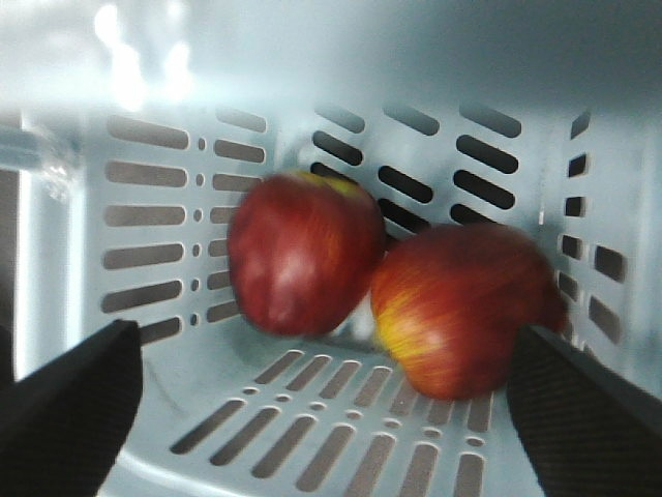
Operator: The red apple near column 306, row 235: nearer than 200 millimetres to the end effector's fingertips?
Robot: yes
